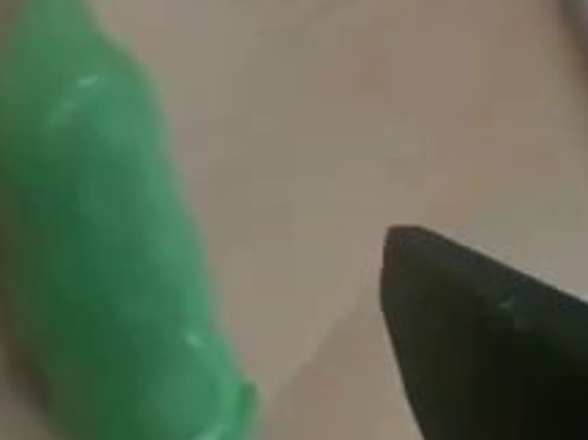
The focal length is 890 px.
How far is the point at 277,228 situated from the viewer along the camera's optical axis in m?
0.188

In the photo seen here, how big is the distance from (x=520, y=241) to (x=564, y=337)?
0.570 feet

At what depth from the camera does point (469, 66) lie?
0.732 feet

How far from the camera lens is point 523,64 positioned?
238 millimetres

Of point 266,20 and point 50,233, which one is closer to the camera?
point 50,233

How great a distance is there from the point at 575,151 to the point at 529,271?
0.035 metres

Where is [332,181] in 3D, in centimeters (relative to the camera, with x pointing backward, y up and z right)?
(-19.7, 0.8, 0.7)

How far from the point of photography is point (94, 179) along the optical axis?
0.407 feet

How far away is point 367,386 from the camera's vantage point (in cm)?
21.7

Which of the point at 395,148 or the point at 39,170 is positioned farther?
the point at 395,148

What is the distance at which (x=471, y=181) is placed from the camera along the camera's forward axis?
23.2 cm

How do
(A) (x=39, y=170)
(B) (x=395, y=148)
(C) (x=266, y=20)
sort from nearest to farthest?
(A) (x=39, y=170)
(C) (x=266, y=20)
(B) (x=395, y=148)

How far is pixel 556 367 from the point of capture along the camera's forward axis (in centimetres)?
7.8

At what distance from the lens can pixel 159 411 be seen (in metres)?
0.138

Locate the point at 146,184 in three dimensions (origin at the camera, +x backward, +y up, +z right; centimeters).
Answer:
(-13.0, 0.5, -2.2)

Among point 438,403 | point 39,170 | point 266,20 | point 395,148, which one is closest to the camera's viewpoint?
point 438,403

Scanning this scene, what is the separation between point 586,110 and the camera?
0.261m

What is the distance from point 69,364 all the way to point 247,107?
6.6 centimetres

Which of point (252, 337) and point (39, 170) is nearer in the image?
point (39, 170)

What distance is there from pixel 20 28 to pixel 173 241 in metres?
0.041

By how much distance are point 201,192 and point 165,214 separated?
0.039 m

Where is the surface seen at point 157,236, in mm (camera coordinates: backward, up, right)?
(-131, -2, -20)
